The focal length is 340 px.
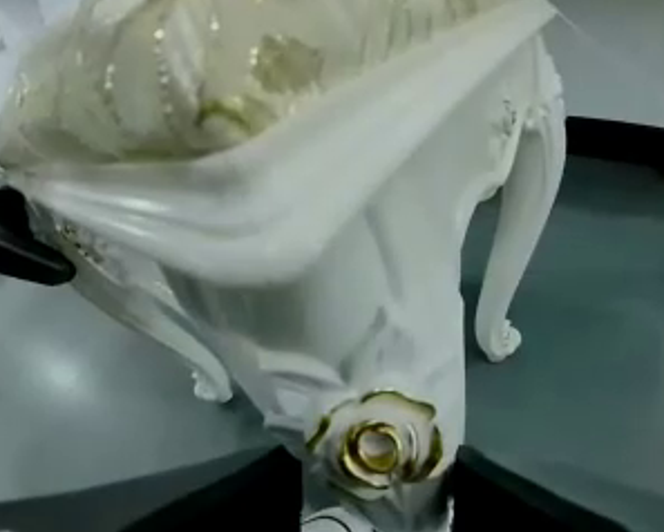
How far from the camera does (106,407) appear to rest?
56.1cm

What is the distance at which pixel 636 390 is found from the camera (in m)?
0.32

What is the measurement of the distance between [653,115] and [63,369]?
151.9 cm

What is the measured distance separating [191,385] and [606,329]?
663mm

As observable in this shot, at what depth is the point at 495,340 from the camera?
0.39m

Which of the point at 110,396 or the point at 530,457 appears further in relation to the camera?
the point at 110,396

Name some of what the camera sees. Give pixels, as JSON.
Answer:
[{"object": "rosette", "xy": [378, 448]}, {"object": "stool", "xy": [287, 103]}]

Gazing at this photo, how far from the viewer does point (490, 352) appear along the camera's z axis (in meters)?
0.41

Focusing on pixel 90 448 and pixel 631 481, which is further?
pixel 90 448

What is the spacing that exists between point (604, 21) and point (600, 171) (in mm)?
346

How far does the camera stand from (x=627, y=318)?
393mm

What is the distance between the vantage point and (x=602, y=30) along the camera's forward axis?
20.57 inches

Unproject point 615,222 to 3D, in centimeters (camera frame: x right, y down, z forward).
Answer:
(55.4, -9.8, 53.5)

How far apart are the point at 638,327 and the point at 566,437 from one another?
21.6 centimetres

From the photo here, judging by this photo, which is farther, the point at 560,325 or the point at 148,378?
the point at 148,378

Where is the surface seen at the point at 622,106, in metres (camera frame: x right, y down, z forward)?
(0.670, -0.399, 0.600)

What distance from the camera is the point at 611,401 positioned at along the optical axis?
0.32 meters

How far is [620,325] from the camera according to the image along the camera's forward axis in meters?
0.39
